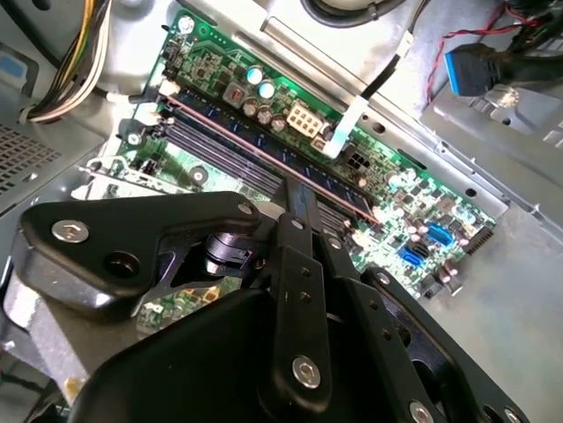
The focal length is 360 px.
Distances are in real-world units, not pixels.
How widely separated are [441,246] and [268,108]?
159 millimetres

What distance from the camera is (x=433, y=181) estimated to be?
0.757 feet

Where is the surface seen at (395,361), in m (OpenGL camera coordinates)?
(0.024, -0.031, -0.073)

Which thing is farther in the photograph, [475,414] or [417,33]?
[417,33]

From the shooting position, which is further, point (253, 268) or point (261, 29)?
point (261, 29)

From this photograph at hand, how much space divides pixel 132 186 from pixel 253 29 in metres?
0.112

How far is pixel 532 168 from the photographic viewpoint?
130 mm

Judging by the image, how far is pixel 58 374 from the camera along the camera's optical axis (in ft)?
0.206

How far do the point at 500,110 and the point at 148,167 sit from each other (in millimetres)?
190

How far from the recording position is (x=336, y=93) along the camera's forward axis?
0.697 ft

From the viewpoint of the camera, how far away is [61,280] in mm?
63

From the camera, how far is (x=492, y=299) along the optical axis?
22.8 centimetres

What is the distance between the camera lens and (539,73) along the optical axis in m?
0.138

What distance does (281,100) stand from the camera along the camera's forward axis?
201 mm

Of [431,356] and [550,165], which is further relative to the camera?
[550,165]

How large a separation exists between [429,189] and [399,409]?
0.636ft

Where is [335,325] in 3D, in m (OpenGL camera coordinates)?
(0.013, -0.029, -0.089)
